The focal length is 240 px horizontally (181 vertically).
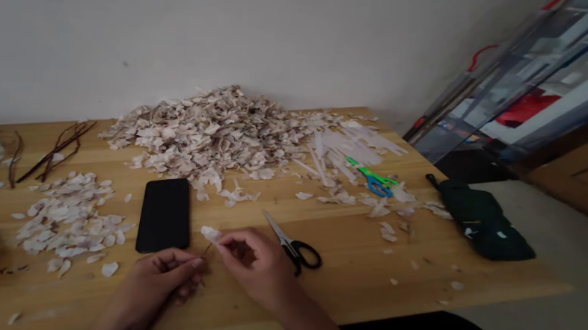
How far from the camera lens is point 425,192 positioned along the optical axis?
0.546 metres

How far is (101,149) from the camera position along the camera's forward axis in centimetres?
45.4

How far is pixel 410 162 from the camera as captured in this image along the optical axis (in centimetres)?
60.9

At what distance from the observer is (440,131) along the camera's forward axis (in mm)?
1865

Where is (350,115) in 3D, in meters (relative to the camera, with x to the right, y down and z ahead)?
(0.151, -0.189, 0.712)

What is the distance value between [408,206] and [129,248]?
48.5cm

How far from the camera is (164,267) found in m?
0.301

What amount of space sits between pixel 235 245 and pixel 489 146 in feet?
6.616

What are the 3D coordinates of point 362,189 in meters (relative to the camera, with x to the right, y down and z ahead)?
(0.125, 0.060, 0.514)

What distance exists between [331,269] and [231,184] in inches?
9.27

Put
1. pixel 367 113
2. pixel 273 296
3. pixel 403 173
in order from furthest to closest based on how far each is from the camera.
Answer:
pixel 367 113 → pixel 403 173 → pixel 273 296

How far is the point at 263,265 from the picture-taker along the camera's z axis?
0.978ft

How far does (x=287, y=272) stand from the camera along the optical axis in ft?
1.015

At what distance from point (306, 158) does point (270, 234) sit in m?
0.232

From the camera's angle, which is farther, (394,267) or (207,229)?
(394,267)

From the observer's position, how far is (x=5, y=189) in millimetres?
341

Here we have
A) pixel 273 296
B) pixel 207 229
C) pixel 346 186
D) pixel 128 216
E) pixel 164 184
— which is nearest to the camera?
pixel 273 296

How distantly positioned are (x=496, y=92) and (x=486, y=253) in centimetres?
197.9

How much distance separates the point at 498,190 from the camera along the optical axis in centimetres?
163.0

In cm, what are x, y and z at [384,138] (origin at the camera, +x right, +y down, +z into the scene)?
(21.3, -9.0, 65.2)

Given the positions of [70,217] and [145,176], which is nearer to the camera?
[70,217]

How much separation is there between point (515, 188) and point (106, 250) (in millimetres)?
1949

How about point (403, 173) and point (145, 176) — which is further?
point (403, 173)
